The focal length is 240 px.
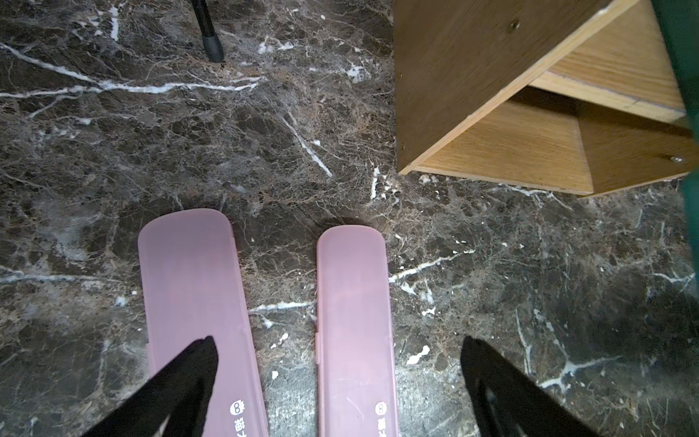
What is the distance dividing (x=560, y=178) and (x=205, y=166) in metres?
0.463

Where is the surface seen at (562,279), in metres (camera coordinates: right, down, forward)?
(0.303, 0.087, 0.338)

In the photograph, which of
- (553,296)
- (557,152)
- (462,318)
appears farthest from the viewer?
(557,152)

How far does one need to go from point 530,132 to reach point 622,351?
0.310 m

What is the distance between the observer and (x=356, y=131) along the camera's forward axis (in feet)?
1.005

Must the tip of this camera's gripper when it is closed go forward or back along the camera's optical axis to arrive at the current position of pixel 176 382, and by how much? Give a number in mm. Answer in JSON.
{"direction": "back", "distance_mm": 23}

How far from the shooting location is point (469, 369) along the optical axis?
3.62 inches

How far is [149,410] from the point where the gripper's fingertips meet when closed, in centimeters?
6.0

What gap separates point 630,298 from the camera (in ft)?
1.191

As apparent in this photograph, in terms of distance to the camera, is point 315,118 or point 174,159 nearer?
point 174,159

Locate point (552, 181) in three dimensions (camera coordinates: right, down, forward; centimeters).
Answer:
(29.4, -4.0, 34.5)

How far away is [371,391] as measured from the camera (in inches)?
8.95

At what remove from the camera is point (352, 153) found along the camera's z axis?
11.75 inches

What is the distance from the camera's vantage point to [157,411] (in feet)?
0.214

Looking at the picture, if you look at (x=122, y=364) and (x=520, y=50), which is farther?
(x=122, y=364)

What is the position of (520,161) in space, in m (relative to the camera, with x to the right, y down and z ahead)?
(0.245, -0.065, 0.338)

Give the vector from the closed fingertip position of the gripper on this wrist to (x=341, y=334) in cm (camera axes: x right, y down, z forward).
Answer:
(-0.2, 5.7, 13.6)

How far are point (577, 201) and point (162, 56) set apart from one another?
58.9 cm

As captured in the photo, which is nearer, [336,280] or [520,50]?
[520,50]

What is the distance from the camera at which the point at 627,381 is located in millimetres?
326

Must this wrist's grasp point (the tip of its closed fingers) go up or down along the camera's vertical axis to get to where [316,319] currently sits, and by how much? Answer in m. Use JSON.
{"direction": "down", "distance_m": 0.052}

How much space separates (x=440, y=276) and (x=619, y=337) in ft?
0.949

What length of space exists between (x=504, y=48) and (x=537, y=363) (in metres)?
0.331

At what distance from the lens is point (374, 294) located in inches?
9.77

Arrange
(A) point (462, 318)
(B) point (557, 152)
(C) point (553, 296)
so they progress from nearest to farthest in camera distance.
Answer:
(A) point (462, 318) → (C) point (553, 296) → (B) point (557, 152)

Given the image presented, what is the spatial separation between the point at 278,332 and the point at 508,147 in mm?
362

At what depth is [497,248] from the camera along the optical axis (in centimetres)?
32.1
